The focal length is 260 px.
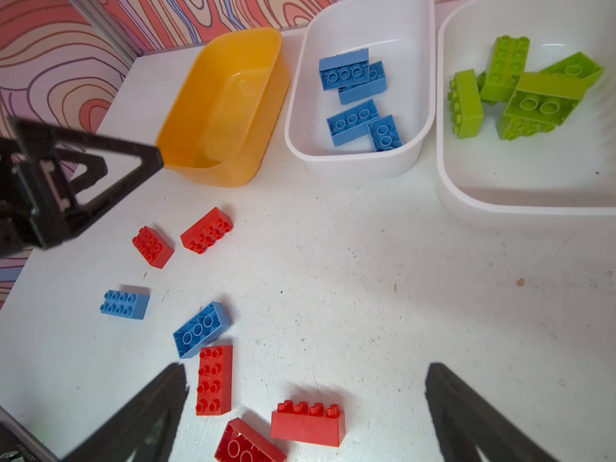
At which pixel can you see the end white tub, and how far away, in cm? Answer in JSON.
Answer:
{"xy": [547, 173], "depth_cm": 26.5}

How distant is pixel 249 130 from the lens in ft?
1.098

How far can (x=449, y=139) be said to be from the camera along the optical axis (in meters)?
0.307

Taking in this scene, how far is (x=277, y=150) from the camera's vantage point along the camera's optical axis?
0.392 meters

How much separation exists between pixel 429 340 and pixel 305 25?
21.82 inches

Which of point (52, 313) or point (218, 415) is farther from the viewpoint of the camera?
point (52, 313)

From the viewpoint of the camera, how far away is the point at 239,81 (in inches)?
18.64

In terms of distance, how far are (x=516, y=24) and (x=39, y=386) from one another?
785 mm

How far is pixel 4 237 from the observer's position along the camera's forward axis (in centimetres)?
13.6

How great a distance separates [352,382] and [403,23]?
433 mm

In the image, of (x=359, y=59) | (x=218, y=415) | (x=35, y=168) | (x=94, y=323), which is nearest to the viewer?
(x=35, y=168)

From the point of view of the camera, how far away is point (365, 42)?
39.3 centimetres

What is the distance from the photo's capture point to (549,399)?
0.696 ft

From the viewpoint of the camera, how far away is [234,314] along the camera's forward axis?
32.4 centimetres

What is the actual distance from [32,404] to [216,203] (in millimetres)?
388

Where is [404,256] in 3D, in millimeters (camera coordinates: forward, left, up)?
(284, -104, -26)

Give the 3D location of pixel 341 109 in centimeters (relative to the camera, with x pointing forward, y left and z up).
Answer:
(37.4, -4.7, 16.4)
